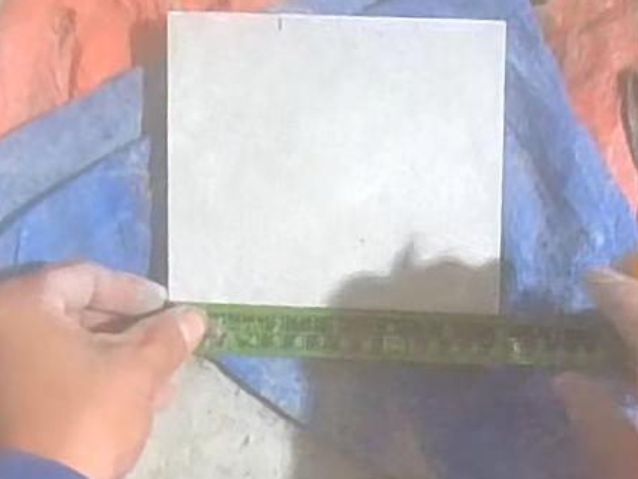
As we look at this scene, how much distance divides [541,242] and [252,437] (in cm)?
16.1

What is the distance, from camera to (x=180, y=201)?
1.223ft

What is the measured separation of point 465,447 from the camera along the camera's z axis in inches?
15.40

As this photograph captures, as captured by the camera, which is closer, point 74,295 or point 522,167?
point 74,295

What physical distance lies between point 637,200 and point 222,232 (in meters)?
0.192

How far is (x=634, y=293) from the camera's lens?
0.956ft

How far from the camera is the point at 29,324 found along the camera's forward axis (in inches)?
12.00

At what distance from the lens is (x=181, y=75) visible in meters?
0.367

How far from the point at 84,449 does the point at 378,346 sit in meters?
0.144

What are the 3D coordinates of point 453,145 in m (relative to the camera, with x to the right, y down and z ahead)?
(0.060, -0.042, 0.381)

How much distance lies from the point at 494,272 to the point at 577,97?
0.091 metres

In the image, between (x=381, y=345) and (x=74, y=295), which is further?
(x=381, y=345)

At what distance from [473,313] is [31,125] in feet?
0.701

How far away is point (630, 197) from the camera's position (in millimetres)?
399

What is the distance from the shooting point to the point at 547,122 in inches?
15.17

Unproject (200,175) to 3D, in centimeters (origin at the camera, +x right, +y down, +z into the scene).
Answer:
(-5.1, -2.8, 37.3)

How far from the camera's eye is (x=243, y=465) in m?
0.397

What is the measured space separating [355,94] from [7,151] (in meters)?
0.154

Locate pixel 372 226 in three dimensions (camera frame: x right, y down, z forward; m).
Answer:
(0.024, -0.006, 0.380)

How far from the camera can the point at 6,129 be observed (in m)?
0.382

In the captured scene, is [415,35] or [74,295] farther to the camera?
[415,35]
